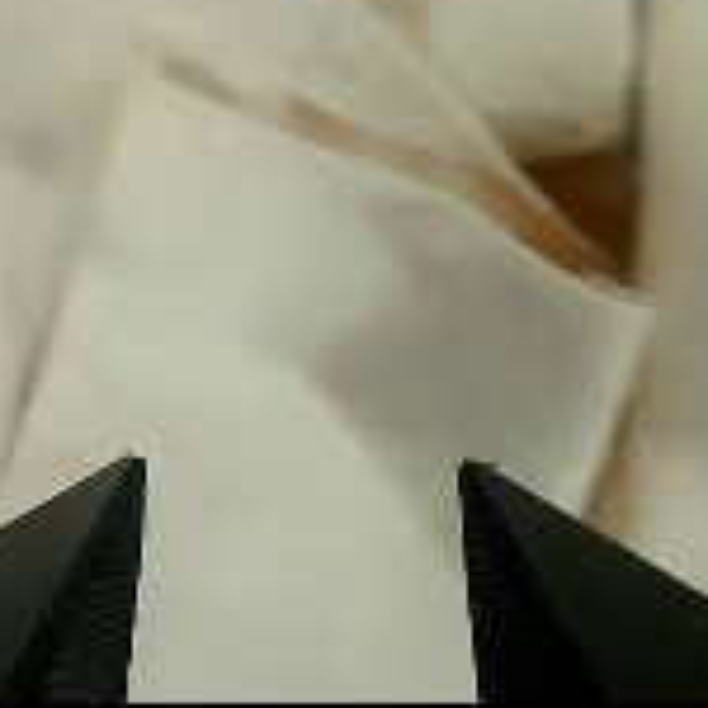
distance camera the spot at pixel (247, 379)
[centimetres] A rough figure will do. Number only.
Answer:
24
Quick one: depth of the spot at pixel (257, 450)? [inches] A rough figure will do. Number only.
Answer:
10
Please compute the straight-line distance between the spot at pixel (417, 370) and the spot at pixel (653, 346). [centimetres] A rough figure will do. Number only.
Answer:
5
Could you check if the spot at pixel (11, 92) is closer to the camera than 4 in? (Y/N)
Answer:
N
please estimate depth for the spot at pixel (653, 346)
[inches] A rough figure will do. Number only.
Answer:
9
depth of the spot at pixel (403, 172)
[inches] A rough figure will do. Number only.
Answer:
9
